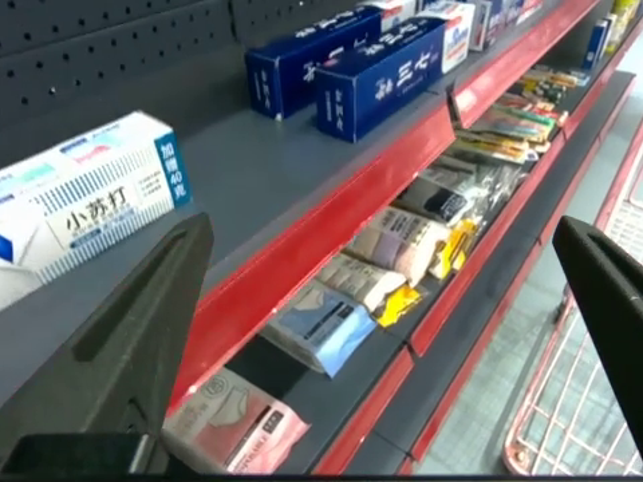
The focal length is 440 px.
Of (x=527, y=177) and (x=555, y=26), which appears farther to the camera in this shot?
(x=527, y=177)

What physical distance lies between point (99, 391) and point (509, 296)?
1.368 m

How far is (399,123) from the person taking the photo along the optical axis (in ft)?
1.251

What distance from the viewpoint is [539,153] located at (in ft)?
3.638

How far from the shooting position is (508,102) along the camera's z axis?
4.218 feet

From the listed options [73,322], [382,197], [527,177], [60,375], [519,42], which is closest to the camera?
[60,375]

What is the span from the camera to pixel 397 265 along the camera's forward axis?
30.90 inches

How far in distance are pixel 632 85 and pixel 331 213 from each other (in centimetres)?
262.1

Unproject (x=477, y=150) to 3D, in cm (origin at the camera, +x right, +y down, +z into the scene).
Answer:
(39.2, -22.6, 108.2)

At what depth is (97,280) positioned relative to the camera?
0.266 m

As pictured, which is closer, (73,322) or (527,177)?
(73,322)

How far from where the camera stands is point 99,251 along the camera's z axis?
282mm

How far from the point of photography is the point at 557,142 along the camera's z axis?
3.796 ft

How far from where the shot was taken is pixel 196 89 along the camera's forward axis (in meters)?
0.476

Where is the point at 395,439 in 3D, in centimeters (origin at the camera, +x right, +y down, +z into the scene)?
(17.2, 45.7, 99.4)

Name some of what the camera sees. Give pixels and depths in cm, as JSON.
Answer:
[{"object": "similar white box", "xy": [52, 208], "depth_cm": 25.2}]

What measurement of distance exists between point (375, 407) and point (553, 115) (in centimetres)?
102.0

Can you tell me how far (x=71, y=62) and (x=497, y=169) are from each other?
0.812m
